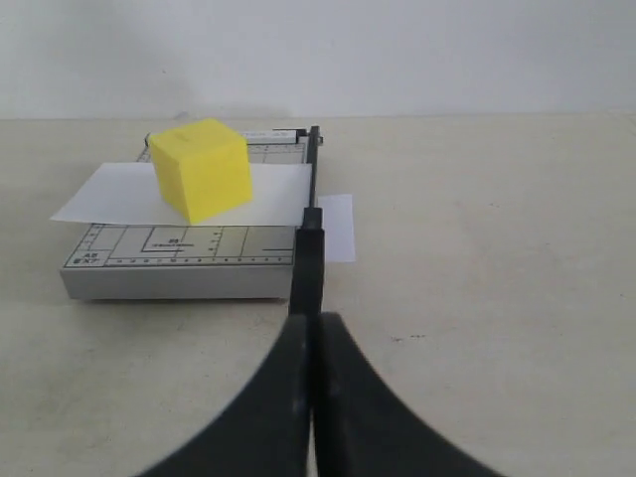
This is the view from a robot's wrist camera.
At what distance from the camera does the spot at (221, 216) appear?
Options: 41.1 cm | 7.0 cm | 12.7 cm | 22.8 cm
41.1 cm
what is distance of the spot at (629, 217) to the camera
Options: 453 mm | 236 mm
453 mm
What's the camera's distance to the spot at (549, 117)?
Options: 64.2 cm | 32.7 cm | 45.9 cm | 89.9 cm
64.2 cm
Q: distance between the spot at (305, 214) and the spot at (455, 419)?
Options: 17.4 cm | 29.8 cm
17.4 cm
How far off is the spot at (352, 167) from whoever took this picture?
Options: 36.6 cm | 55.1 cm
55.1 cm
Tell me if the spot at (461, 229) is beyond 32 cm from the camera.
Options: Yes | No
Yes
